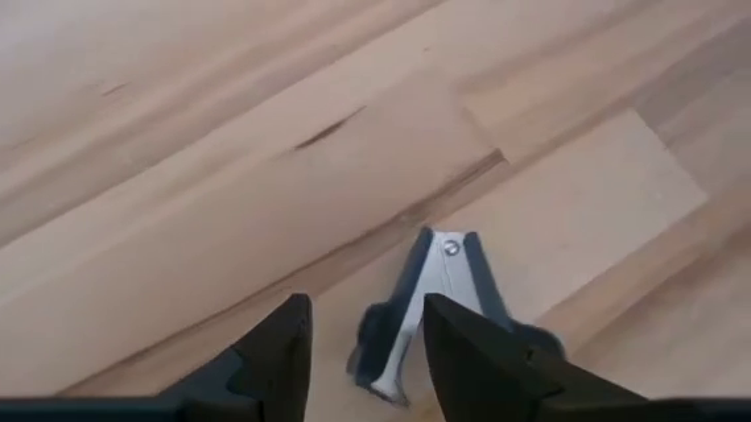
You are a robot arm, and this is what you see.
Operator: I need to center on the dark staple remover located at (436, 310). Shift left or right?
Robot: Right.
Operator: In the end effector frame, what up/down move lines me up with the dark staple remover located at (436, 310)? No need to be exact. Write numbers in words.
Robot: Up by one centimetre.
